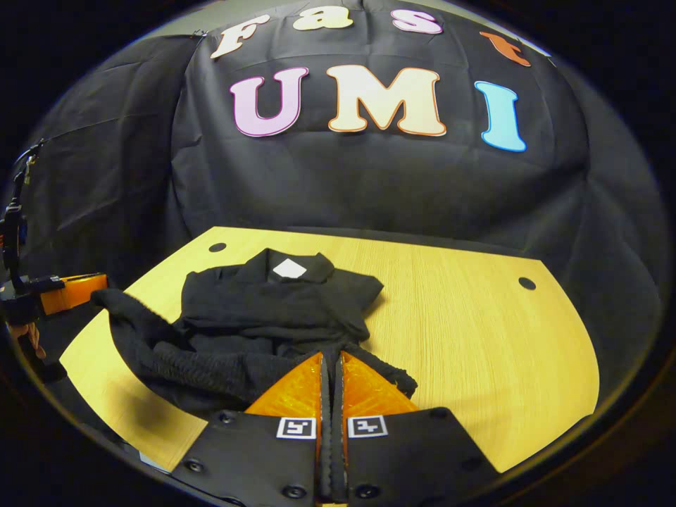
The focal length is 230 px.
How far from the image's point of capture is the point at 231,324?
0.28 metres

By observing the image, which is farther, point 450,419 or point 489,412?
point 489,412

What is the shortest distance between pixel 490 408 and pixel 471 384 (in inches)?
2.01

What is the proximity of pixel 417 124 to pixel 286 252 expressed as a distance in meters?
0.55

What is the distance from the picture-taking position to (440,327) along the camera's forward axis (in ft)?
1.05

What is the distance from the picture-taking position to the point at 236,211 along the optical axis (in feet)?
2.66

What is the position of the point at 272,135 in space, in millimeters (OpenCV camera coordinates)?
(-206, -446, 652)

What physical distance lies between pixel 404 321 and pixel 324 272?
177 millimetres

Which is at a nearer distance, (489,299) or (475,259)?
(489,299)

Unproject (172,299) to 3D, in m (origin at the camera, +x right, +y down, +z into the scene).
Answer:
(-0.329, 0.095, 0.366)

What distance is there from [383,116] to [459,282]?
0.55 metres

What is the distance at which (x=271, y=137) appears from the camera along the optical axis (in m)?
0.66

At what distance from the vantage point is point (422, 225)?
69.5cm

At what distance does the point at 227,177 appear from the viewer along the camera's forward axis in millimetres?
753

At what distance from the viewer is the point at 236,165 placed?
72.3 cm

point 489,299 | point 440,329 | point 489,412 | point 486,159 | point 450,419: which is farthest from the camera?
point 486,159

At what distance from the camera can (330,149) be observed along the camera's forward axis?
0.65 meters

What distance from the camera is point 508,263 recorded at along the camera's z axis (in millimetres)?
489

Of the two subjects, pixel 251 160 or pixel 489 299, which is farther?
pixel 251 160

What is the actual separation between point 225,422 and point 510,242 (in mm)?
885

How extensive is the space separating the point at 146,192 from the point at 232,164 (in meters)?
0.45

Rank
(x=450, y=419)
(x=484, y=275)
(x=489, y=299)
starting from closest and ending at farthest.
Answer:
(x=450, y=419) → (x=489, y=299) → (x=484, y=275)

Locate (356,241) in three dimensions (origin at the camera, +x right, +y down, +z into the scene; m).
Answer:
(0.049, -0.035, 0.597)
